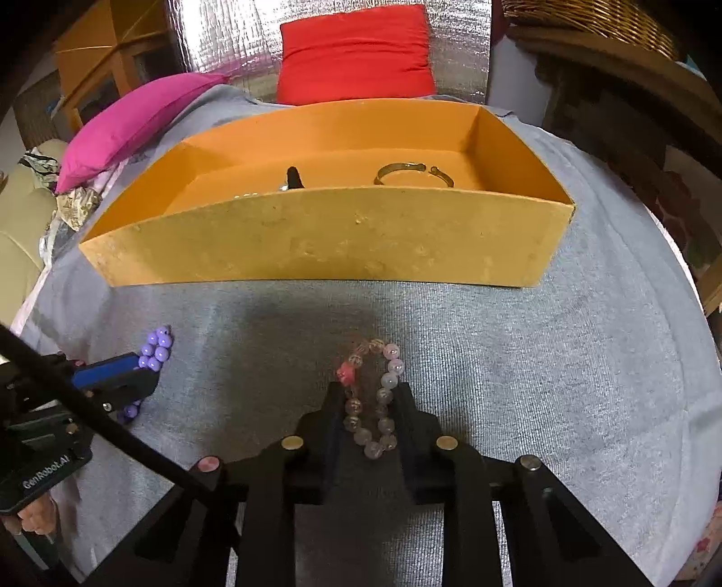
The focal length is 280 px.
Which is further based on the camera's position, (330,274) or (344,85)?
(344,85)

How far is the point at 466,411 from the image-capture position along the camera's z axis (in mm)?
117

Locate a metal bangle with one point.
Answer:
(413, 174)

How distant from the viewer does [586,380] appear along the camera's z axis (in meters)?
0.117

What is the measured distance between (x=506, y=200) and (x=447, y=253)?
1.64 inches

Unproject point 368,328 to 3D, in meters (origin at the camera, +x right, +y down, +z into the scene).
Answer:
(0.001, 0.006, 0.143)

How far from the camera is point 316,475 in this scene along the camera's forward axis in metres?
0.067

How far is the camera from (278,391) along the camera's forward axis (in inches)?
5.02

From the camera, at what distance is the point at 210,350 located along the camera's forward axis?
14.2 centimetres

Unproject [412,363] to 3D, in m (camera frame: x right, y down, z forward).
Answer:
(0.022, 0.022, 0.132)

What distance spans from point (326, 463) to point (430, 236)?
0.343ft

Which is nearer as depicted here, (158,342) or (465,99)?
(158,342)

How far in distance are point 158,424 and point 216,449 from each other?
0.047 m

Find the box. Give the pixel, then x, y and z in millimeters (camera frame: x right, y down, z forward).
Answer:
[342, 244], at (-12, -37, 134)

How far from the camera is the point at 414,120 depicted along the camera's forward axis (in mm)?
229

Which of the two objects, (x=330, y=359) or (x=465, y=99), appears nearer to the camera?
(x=330, y=359)

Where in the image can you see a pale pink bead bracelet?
[387,379]

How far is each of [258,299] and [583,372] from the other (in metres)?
0.196

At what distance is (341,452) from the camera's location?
111mm

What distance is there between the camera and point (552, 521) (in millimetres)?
47
